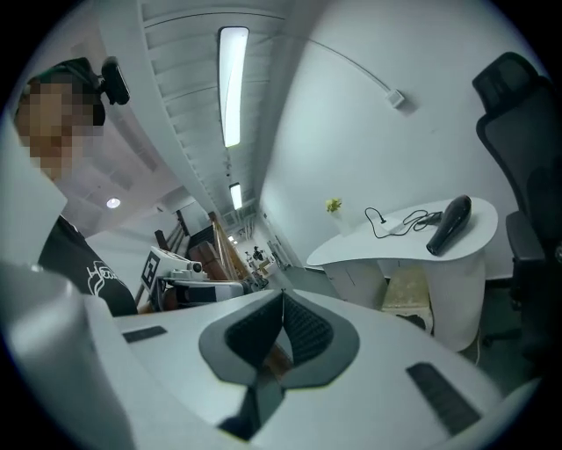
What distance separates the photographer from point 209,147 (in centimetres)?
157.8

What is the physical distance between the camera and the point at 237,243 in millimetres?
4275

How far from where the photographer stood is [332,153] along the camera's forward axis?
3.449 feet

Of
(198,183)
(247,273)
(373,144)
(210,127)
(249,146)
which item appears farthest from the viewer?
(247,273)

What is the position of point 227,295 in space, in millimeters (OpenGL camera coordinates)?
(-67, -86, -144)

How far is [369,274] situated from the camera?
31.21 inches

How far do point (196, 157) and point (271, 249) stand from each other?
3374mm

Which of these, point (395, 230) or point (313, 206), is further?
point (313, 206)

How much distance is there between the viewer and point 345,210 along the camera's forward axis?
4.106ft

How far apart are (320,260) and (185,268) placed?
0.837 meters

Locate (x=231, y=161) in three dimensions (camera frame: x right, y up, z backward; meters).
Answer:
(-0.903, 1.110, -2.100)

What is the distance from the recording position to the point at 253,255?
4272 mm

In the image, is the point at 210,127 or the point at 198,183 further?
the point at 198,183

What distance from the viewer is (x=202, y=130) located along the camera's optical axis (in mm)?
1278

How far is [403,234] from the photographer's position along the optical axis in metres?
0.483

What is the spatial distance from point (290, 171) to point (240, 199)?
158.9 cm

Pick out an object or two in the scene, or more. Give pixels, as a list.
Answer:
- hair dryer [448,223]

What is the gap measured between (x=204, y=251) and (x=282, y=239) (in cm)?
270.6
